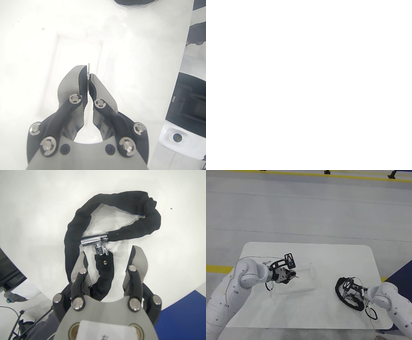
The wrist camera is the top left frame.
Q: Estimate how far from the lens the spot at pixel (x=43, y=24) is. Don't use digits.
A: twenty-eight centimetres
Q: Based on this photo, what's the distance between the spot at pixel (x=43, y=24) and the spot at pixel (x=67, y=7)? Don't use digits.
A: nine centimetres
Q: The spot at pixel (x=40, y=14) is how far from the camera? Don't use digits.
A: twenty-seven centimetres
Q: How far away from the viewer does the spot at pixel (x=3, y=140) sit? Don't use digits.
A: twenty-six centimetres
